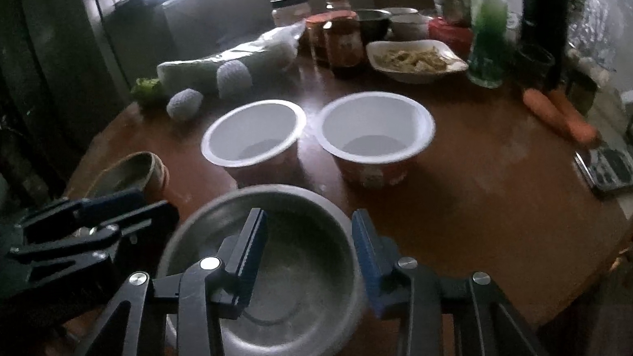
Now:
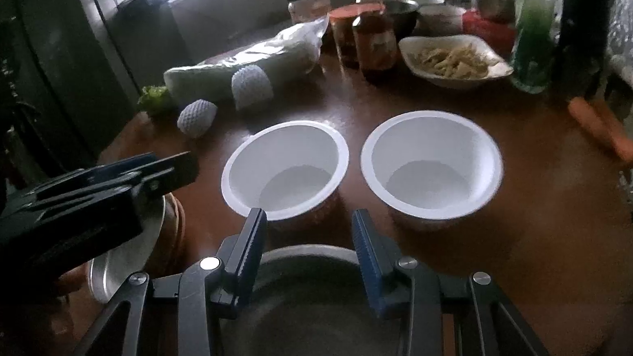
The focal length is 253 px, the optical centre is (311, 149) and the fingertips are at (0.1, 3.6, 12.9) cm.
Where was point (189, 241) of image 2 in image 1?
[172, 203]
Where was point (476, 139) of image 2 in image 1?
[415, 112]
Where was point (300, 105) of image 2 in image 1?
[275, 96]
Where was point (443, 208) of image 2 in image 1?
[380, 156]
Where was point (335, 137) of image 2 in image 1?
[296, 110]
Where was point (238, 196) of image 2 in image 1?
[215, 155]
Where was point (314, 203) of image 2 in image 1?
[273, 152]
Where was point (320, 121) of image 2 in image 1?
[287, 101]
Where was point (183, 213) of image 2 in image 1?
[167, 175]
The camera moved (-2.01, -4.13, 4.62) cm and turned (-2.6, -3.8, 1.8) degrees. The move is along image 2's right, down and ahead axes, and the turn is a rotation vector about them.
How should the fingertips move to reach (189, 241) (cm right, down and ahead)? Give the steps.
Same point in image 1: (172, 203)
Lens distortion: too large to triangulate
Depth by eye ≈ 22.9 cm
Right of the camera ≈ -12.8 cm
Down from the camera ≈ 9.7 cm
From the fingertips = (right, down, depth) − fingertips = (-12.8, 9.7, 22.9) − (0.1, 3.6, 12.9) = (-12.9, 6.1, 10.0) cm
Would closing now pinch that exact spot? no
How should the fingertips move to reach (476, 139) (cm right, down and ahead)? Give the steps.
Same point in image 1: (415, 112)
Lens distortion: large, but it mostly cancels out here
Without the rotation = (415, 112) rotated by (2.6, 3.8, -1.8) degrees = (435, 95)
Shift in y = 95 − 139 = -44 px
Pixels from centre = 95 − 149 = -54 px
Depth = (focal length × move down − pixels from centre × move ahead) / shift = (253 × (-4.13) − (-54) × 4.62) / (-44) = (-1044.89 − (-249.48)) / (-44) = -795.41 / (-44) = 18.1 cm
Right of the camera ≈ 14.0 cm
Down from the camera ≈ -0.8 cm
From the fingertips = (right, down, depth) − fingertips = (14.0, -0.8, 18.1) − (0.1, 3.6, 12.9) = (13.9, -4.4, 5.2) cm
Would closing now pinch that exact spot? no
